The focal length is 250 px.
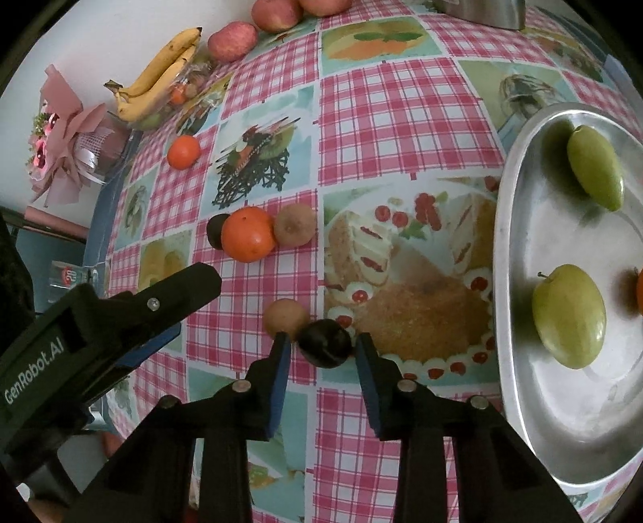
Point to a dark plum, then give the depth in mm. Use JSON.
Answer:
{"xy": [326, 342], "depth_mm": 113}

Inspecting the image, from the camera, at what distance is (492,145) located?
107 millimetres

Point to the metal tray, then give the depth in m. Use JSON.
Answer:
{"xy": [502, 282], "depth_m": 0.075}

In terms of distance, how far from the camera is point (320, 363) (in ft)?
0.38

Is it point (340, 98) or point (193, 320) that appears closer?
point (340, 98)

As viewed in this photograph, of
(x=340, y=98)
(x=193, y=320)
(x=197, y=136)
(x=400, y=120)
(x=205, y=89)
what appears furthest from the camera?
(x=205, y=89)

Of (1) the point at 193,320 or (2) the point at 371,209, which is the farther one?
(1) the point at 193,320

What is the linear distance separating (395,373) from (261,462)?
130 mm

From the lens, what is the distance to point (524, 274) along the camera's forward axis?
9.0 centimetres

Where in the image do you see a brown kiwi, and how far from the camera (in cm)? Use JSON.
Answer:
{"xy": [285, 316], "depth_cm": 12.3}

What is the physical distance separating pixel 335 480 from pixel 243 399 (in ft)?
0.34

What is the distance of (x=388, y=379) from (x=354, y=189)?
4.20 inches

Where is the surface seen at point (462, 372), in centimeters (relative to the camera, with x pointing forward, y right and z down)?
(10.2, 7.1, 4.7)

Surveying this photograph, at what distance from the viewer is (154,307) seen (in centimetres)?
7.4

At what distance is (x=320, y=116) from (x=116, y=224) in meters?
0.38

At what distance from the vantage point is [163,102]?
0.869ft

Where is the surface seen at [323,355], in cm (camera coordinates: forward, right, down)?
(11.4, 0.1, 3.7)

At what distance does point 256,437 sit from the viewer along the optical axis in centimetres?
6.0

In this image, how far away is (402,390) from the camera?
0.232 ft

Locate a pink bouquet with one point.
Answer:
(60, 141)

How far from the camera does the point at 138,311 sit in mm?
66
